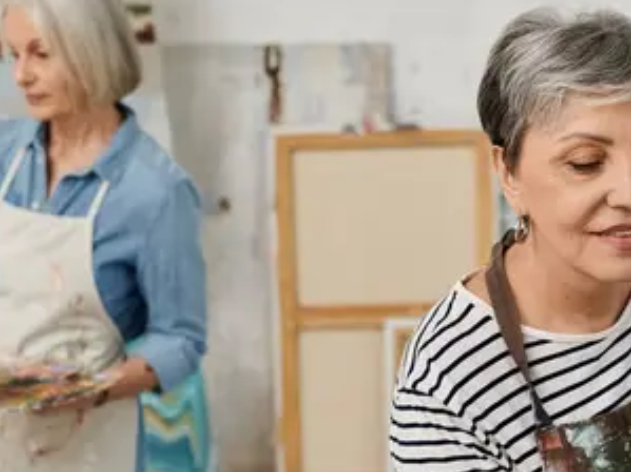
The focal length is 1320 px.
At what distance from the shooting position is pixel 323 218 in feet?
12.7

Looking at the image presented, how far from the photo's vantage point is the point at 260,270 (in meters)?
4.01

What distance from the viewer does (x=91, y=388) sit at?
7.12 feet

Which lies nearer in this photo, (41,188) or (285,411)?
(41,188)

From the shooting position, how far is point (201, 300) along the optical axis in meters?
2.32

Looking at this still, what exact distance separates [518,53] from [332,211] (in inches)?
100

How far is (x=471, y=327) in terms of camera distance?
54.1 inches

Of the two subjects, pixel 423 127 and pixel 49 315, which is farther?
pixel 423 127

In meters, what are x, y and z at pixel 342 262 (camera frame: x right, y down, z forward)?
(0.08, 0.08, 3.89)

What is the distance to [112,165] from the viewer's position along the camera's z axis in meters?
2.29

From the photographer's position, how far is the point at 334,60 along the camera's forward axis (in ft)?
12.6

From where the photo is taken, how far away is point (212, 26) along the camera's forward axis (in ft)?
12.6

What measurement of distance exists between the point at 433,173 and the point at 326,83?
412 mm

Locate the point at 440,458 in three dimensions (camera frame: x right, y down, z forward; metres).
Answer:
(0.12, 0.22, 1.32)

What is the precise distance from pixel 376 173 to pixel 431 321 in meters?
2.46

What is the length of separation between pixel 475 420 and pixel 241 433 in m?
2.87

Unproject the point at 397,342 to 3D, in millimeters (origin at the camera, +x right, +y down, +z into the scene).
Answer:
(241, 312, 3863)

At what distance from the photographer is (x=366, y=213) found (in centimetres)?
387

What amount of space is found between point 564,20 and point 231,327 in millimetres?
2810

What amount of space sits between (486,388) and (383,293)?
256 cm

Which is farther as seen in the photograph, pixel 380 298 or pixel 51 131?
pixel 380 298
